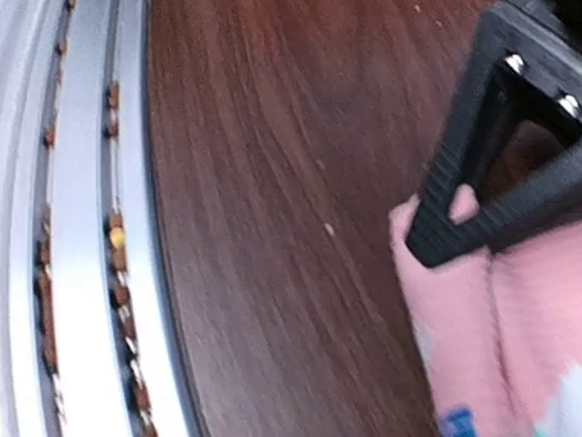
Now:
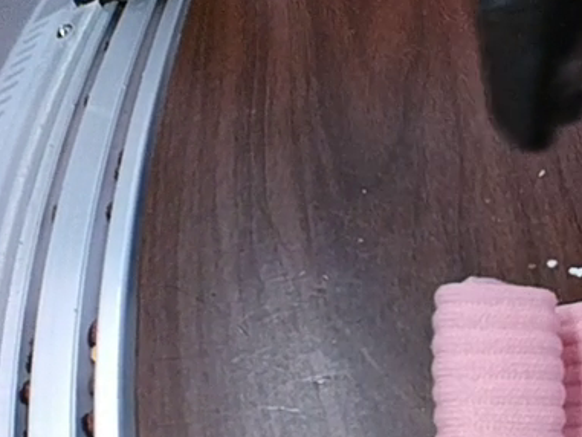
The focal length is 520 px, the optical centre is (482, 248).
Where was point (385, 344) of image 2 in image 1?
[371, 202]
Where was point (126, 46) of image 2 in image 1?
[97, 1]
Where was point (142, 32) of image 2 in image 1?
out of view
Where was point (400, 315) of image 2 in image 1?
[379, 184]
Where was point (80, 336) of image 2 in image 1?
[102, 226]
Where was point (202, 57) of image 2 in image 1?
[178, 14]
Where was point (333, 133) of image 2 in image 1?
[307, 72]
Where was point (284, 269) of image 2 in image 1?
[288, 159]
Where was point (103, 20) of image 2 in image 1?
out of view
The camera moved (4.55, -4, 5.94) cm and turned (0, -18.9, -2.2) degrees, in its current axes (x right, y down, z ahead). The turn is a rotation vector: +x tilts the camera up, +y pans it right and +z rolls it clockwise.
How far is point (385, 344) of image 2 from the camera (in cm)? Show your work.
Same point in image 1: (371, 202)
Lens distortion: small
With the camera's turn undone = (371, 202) rotated by (0, 18.9, 2.2) degrees = (546, 202)
Parallax in x = 546 - 385 = 161 px
Pixels from centre = 546 - 482 = 64 px
Depth = (focal length × move right - pixels from centre × move ahead) / parallax = (520 × 4.55 - 64 × 5.94) / 161 = (2366 - 380.16) / 161 = 1985.84 / 161 = 12.3 cm
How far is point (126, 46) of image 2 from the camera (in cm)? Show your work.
Same point in image 1: (97, 1)
Lens distortion: too large to triangulate
Estimated depth ≈ 19.1 cm
